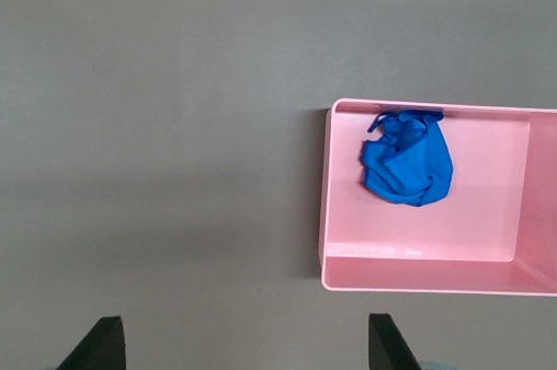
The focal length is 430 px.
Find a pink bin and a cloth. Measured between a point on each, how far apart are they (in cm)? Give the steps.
Pink bin: at (497, 238), depth: about 64.2 cm
Cloth: at (407, 162), depth: about 57.1 cm
Gap in the image plane: about 19.7 cm
Depth gap = 64.2 - 57.1 = 7.1 cm
Total distance = sqrt(gap in the image plane^2 + depth gap^2) = sqrt(19.7^2 + 7.1^2) = 20.9 cm
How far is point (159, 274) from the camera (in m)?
0.636
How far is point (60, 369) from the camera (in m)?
0.116
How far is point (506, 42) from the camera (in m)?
0.606
